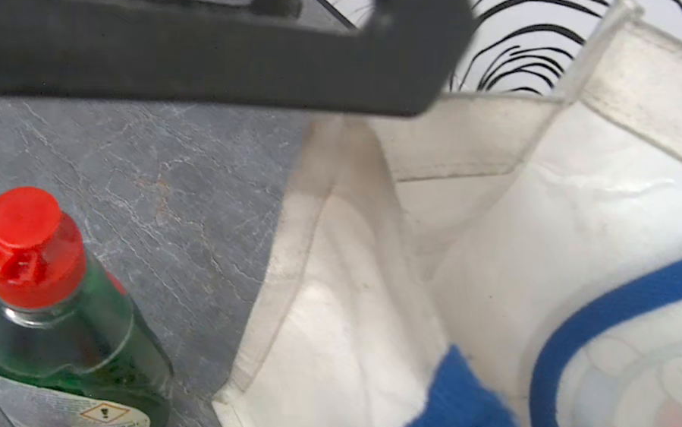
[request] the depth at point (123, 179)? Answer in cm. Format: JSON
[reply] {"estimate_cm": 39.6}
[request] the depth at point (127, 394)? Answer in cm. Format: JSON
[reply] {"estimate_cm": 19.1}
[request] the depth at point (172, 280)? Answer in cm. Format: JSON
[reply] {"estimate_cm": 35.8}
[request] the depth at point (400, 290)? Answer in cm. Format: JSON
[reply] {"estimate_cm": 13.5}
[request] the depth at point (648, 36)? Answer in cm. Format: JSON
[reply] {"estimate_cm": 20.4}
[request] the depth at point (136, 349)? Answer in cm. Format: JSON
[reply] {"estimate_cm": 18.1}
